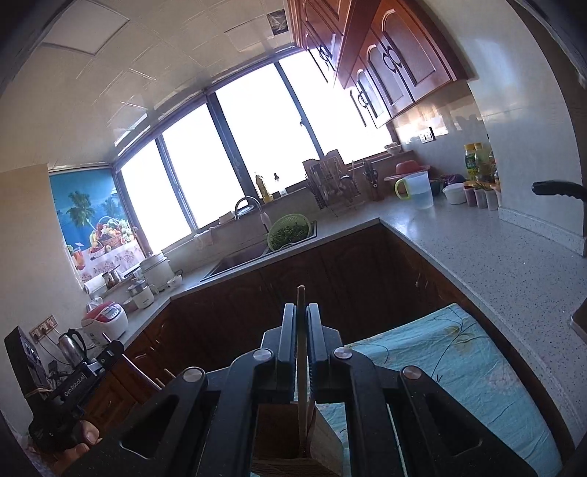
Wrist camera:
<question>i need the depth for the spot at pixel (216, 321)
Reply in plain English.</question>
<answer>By my estimate, the spot at pixel (216, 321) is 1.36 meters from the camera.</answer>
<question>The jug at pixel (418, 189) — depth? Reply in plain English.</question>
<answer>Seen from the camera, the jug at pixel (418, 189) lies at a depth of 0.89 meters.</answer>
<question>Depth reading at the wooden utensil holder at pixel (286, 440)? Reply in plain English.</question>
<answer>In camera coordinates, the wooden utensil holder at pixel (286, 440) has a depth of 0.20 meters.</answer>
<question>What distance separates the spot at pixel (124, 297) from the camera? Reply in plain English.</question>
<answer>From the lens, the spot at pixel (124, 297) is about 1.38 meters away.</answer>
